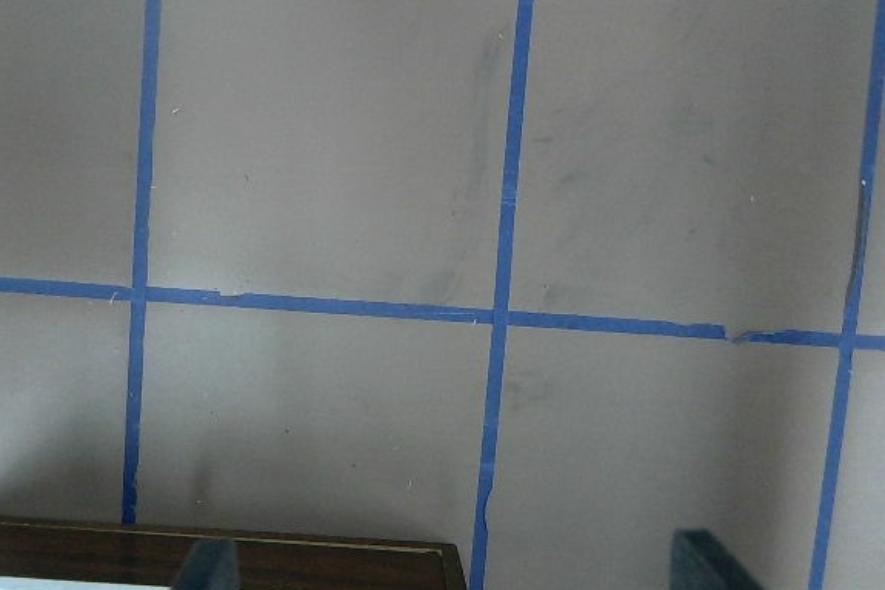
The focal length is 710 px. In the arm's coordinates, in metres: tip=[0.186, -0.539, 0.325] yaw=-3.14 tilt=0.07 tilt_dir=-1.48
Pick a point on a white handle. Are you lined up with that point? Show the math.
White handle: pixel (0, 589)
Where the gripper would land: (418, 360)
Gap right in the picture: about -0.201 m
Gap up in the picture: about -0.085 m
Picture right, in the arm's axes = (cos(yaw), sin(yaw)) = (cos(-3.14), sin(-3.14)) = (-1.000, -0.002)
Picture up, in the arm's axes = (-sin(yaw), cos(yaw)) = (0.002, -1.000)
Move = gap right * picture right + gap up * picture up = -0.201 * (-1.000, -0.002) + (-0.085) * (0.002, -1.000) = (0.201, 0.085) m
New position = tip + move = (0.186, -0.539) + (0.201, 0.085) = (0.387, -0.454) m
Length of the move = sqrt(0.201^2 + 0.085^2) = 0.218 m
Lined up (within 0.02 m)? 0.218 >= 0.02, so no
